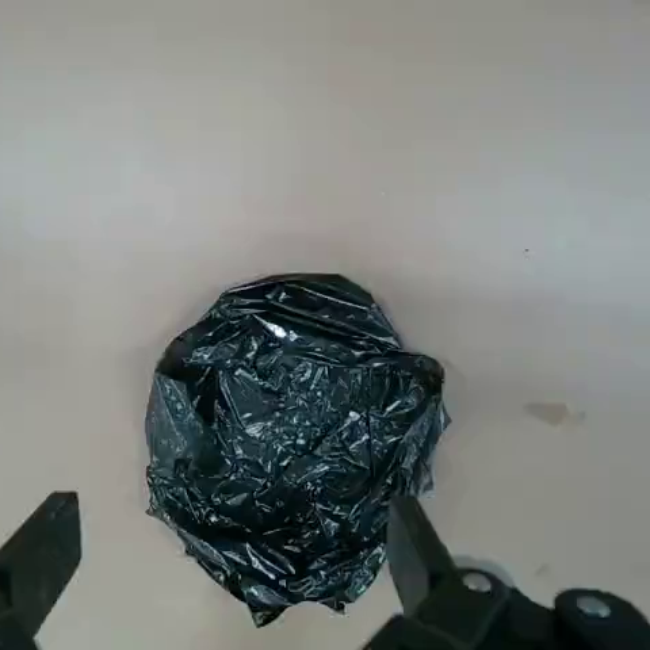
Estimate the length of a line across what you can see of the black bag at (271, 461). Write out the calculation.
Real span ≈ 33.1 cm
Edge pixels: (186, 547), (397, 337)
Span in the image = sqrt((397 - 186)^2 + (547 - 337)^2) = 298 px
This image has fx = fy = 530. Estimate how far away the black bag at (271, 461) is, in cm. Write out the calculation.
Depth = focal length * real span / span in the image = 530 * 33.1 / 298 = 58.9 cm
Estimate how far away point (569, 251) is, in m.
0.582
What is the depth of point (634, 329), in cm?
59.7
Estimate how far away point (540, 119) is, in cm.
55.9
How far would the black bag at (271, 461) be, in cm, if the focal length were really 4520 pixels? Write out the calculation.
Depth = focal length * real span / span in the image = 4520 * 33.1 / 298 = 502.1 cm
